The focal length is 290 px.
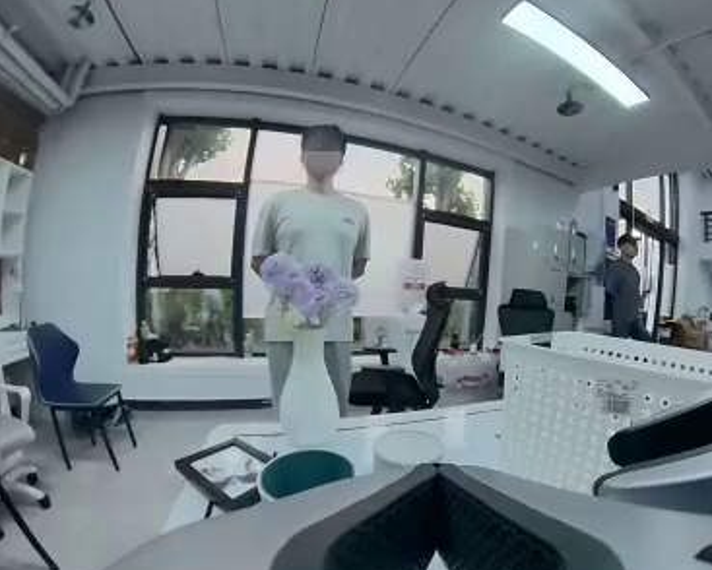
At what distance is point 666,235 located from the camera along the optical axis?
3901 mm

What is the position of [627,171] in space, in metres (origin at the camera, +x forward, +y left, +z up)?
(2.394, -2.990, 1.458)

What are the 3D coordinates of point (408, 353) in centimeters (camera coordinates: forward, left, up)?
(232.0, -41.6, -56.2)

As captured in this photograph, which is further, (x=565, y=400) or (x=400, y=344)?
(x=400, y=344)

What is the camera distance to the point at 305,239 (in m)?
1.243

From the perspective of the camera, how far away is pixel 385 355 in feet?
6.806

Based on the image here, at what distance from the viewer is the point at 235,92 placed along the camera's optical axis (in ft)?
7.975

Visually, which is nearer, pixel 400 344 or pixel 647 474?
pixel 647 474

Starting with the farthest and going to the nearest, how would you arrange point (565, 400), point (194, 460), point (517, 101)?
point (517, 101)
point (194, 460)
point (565, 400)

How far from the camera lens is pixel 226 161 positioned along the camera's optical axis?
8.855ft

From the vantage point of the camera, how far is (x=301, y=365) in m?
0.476

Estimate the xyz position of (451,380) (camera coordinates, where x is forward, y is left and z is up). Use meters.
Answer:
(2.603, -0.891, -0.924)

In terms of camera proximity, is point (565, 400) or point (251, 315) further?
point (251, 315)

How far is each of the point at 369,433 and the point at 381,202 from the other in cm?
272.0

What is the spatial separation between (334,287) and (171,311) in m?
2.762

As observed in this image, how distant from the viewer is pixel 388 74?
229.8 centimetres

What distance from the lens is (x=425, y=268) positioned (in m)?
2.460

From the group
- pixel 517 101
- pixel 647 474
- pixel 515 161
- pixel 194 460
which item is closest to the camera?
pixel 647 474

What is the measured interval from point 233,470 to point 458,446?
1.203 feet

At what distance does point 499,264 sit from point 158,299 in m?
3.444

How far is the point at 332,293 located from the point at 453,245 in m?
2.956

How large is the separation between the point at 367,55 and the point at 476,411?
2.614 m

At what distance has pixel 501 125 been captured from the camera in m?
2.660
